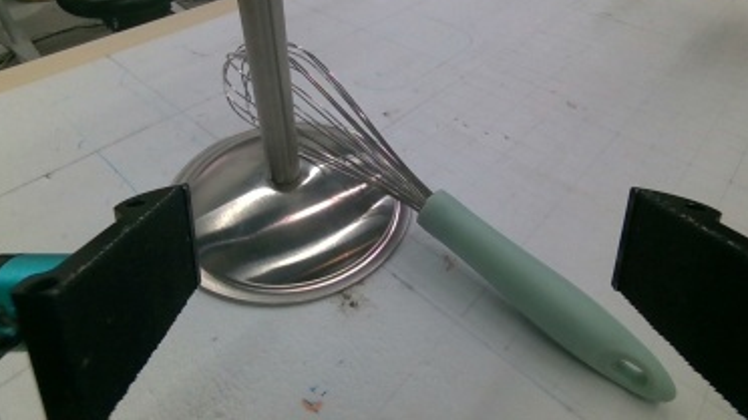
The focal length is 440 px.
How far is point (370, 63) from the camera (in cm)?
38.9
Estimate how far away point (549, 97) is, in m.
0.351
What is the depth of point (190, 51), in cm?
40.4
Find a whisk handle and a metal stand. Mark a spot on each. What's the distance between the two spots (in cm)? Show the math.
Whisk handle: at (555, 304), depth ≈ 19.2 cm
Metal stand: at (300, 228), depth ≈ 24.3 cm
Difference in the image plane ≈ 12.3 cm
Depth difference = 24.3 - 19.2 = 5.1 cm
Distance = sqrt(difference in the image plane^2 + depth difference^2) = sqrt(12.3^2 + 5.1^2) = 13.3 cm
